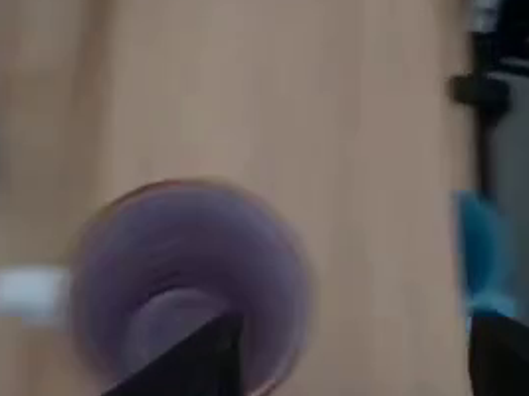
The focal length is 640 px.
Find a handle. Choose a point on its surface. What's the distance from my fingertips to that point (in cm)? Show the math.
Where the fingertips would meet: pixel (371, 349), depth ~ 11.0 cm
Handle: pixel (22, 296), depth ~ 23.1 cm
Ahead = object depth - fingertip depth = 23.1 - 11.0 = 12.1 cm
Right of the fingertips ~ -11.5 cm
Down from the fingertips ~ 0.2 cm
Straight-line distance = sqrt(ahead**2 + right**2 + down**2) = sqrt(12.1**2 + (-11.5)**2 + 0.2**2) = 16.7 cm
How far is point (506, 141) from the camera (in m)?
1.496
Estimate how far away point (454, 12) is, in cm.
60.7
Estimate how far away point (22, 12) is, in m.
0.515
